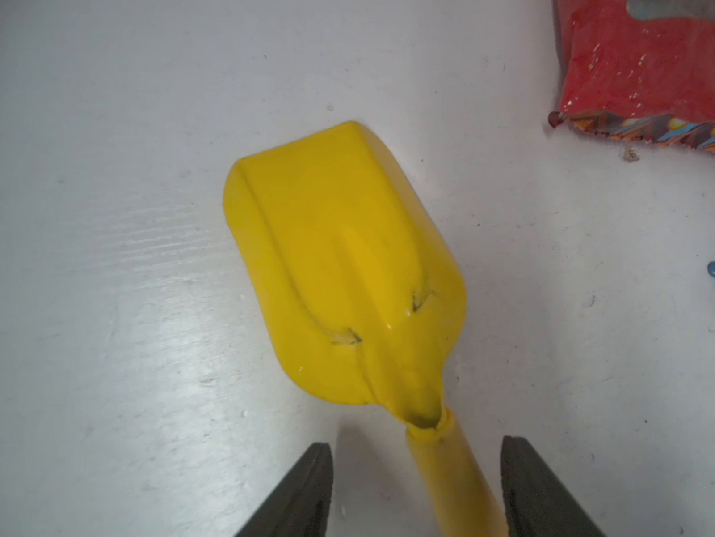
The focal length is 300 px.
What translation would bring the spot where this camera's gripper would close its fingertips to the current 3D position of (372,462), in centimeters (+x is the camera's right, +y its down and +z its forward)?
(-0.8, 1.3, 1.8)

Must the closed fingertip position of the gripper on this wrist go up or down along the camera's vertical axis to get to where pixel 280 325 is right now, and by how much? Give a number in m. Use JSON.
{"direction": "up", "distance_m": 0.038}

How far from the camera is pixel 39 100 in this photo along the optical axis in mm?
120

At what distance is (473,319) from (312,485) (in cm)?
8.2

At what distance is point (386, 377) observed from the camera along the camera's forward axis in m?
0.08

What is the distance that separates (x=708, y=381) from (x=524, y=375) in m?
0.11

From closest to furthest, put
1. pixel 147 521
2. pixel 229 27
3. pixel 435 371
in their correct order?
pixel 435 371 < pixel 147 521 < pixel 229 27

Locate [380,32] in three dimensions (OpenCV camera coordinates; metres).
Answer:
(0.011, -0.097, 0.136)

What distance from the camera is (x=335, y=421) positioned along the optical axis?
111mm

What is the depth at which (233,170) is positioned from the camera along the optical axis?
106mm

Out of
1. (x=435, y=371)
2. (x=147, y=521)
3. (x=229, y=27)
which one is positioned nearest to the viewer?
(x=435, y=371)

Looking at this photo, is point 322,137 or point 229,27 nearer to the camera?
point 322,137

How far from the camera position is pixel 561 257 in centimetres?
13.0

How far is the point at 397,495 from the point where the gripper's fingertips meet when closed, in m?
0.03

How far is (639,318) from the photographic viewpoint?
0.13 m

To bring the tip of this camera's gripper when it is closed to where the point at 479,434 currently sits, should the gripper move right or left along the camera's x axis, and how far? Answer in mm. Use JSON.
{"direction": "right", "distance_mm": 36}

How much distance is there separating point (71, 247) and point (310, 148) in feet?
0.28

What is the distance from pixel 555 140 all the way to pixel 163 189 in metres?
0.17

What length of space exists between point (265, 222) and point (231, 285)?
33 millimetres

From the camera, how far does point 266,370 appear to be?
11.3 cm

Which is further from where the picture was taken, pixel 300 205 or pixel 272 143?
pixel 272 143

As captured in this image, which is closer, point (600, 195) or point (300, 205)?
point (300, 205)

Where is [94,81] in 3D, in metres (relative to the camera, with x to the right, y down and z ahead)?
(-0.091, -0.061, 0.122)

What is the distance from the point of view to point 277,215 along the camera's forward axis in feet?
0.31

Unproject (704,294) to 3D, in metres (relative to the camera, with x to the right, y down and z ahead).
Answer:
(0.186, 0.012, 0.136)

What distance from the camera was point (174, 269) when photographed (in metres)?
0.12

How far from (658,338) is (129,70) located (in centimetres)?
25.2
